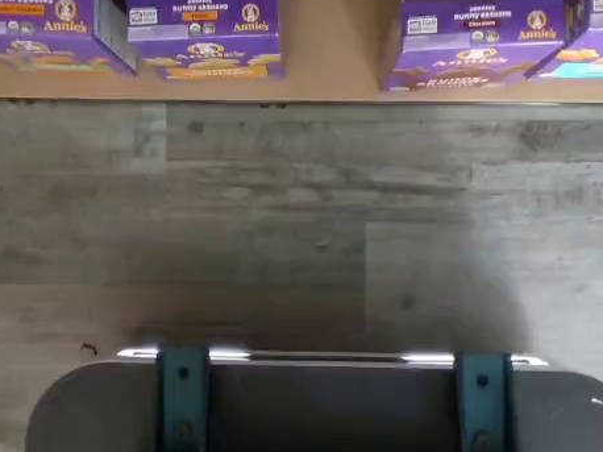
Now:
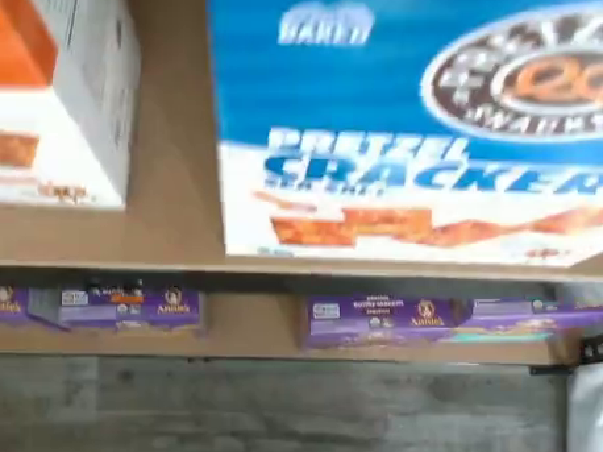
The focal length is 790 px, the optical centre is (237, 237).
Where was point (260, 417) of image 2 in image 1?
[336, 167]
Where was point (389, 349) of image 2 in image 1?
[481, 87]
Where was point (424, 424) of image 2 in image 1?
[512, 173]
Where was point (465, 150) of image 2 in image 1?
out of view
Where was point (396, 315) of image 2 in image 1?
[503, 27]
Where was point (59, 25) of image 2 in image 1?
out of view
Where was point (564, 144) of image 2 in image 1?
out of view
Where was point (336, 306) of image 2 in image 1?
[434, 19]
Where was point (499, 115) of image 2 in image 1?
out of view
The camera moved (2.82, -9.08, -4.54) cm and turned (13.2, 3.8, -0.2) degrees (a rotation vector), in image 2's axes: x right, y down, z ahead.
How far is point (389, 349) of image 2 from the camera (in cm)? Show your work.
Match in image 1: (481, 87)
Lens distortion: small
With the camera's turn undone = (481, 87) rotated by (-13.2, -3.8, 0.2) degrees = (421, 273)
Disparity in y = 273 - 349 = -76 px
Pixels from centre = 273 - 237 = 36 px
Depth = (focal length × move down - pixels from centre × move ahead) / disparity = (790 × (-9.08) - 36 × (-4.54)) / (-76) = (-7173.2 - (-163.44)) / (-76) = -7009.76 / (-76) = 92.2 cm
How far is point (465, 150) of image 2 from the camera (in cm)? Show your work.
Match in image 1: out of view, so can't triangulate
Estimated depth ≈ 19.5 cm
